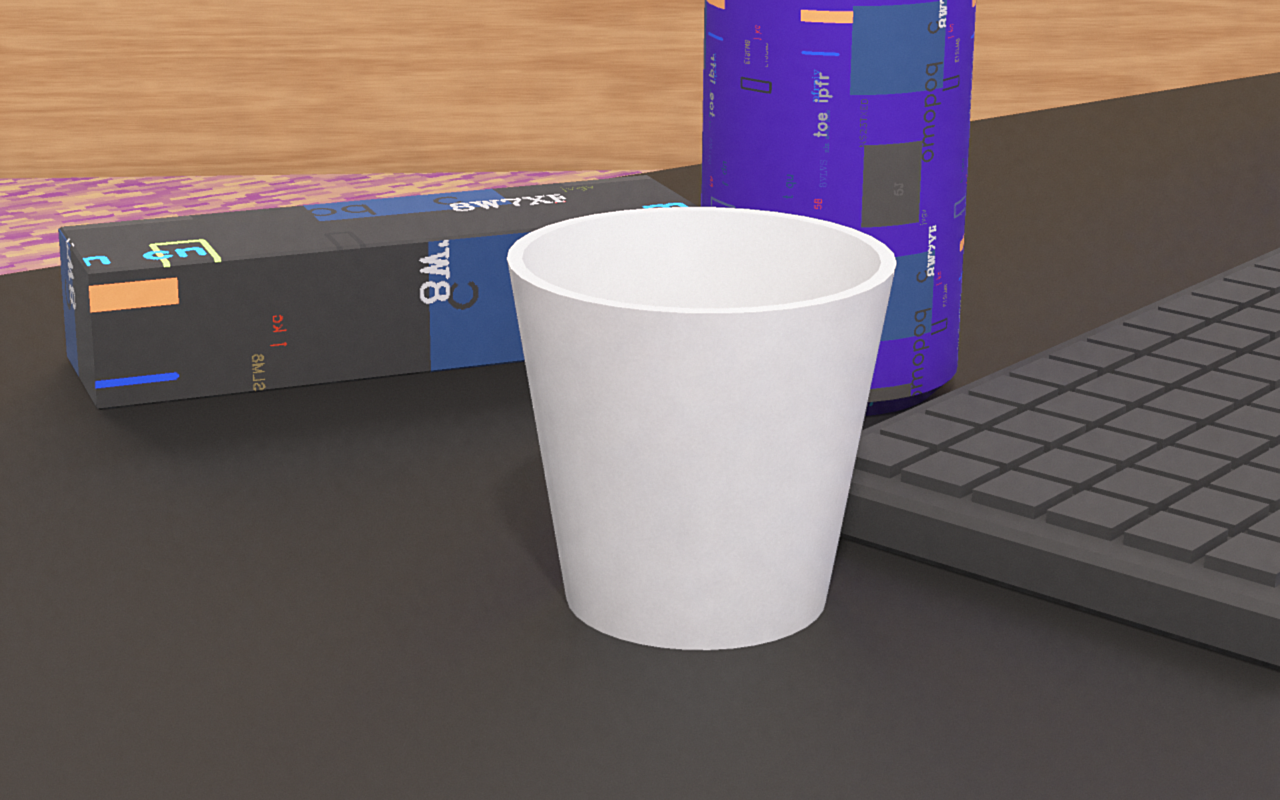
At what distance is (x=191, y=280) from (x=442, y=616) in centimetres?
16.1

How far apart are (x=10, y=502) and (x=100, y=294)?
7.4 centimetres

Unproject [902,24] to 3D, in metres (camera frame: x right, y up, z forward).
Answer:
(0.064, 0.092, 0.612)

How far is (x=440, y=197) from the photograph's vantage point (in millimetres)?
710

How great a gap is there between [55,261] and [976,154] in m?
2.240

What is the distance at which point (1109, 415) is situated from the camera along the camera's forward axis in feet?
1.975

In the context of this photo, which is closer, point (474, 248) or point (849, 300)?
point (849, 300)

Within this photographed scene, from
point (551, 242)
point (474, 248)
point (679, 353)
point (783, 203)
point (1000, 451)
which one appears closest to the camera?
point (679, 353)

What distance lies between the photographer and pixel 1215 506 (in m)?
0.544

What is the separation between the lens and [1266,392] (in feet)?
2.045

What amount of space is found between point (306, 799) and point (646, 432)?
98 mm

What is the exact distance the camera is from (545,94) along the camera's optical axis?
342.0 cm

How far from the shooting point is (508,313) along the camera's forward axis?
0.683 m

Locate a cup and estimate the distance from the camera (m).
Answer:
(699, 412), 0.486 m

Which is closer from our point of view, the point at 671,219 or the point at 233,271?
the point at 671,219

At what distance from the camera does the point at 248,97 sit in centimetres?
338.5

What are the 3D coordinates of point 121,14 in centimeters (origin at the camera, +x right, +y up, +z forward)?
(-69.1, 51.4, 333.4)

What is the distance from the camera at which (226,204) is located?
128.73 inches
